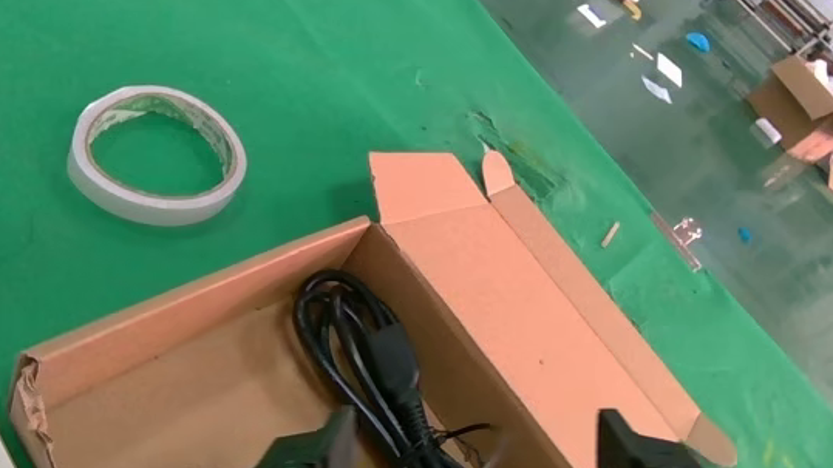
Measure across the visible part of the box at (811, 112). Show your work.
Real size ≈ 39.3 cm
Endpoints: (781, 143), (830, 93)
Size in pixels = sqrt((830 - 781)^2 + (143 - 93)^2) = 70 px
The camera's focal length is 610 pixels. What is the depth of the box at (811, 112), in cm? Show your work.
Depth = focal length * real size / size in pixels = 610 * 39.3 / 70 = 342.5 cm
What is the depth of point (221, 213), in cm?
34.7
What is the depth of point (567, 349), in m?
0.415
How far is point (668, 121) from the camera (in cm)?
323.2
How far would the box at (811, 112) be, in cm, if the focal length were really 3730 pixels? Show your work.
Depth = focal length * real size / size in pixels = 3730 * 39.3 / 70 = 2094.1 cm
